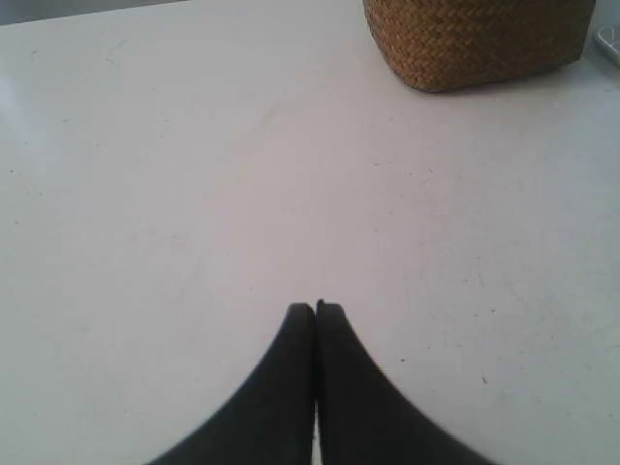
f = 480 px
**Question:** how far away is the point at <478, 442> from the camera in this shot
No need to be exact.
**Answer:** 8 inches from the camera.

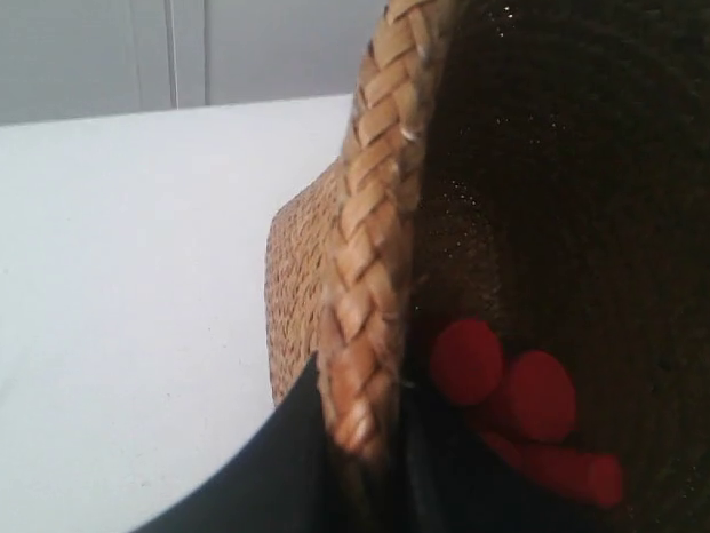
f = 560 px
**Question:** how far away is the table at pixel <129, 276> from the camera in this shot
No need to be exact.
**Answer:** 19 inches from the camera.

